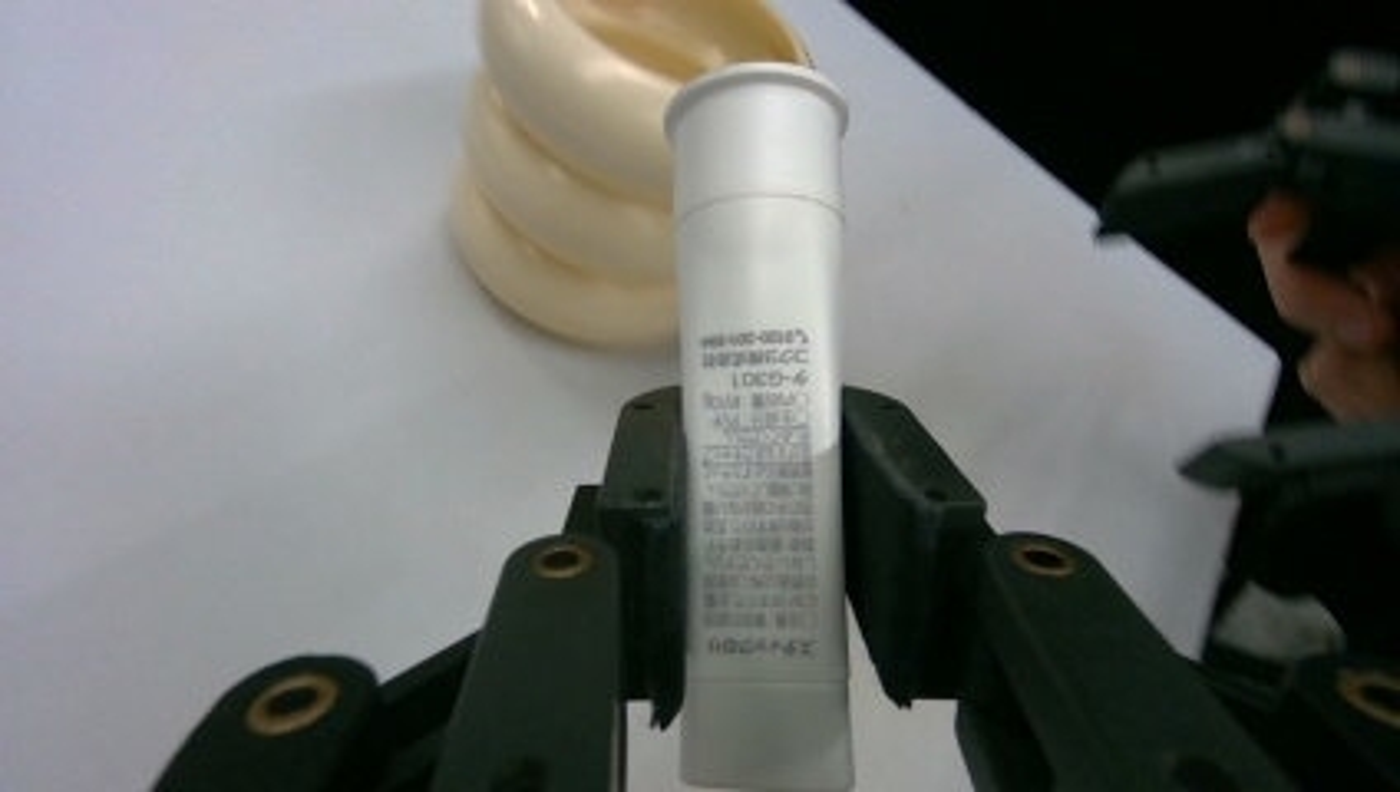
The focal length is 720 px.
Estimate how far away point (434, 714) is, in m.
0.066
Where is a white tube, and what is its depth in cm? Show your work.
Position in the image: (754, 120)
Endpoints: (684, 426), (836, 425)
Span in pixels = sqrt((836 - 684)**2 + (426 - 425)**2) = 152 px
Actual span ~ 2.0 cm
Distance = focal length * actual span / span in pixels = 720 * 2.0 / 152 = 9.5 cm
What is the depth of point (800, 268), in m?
0.095
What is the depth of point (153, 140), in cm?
23.5
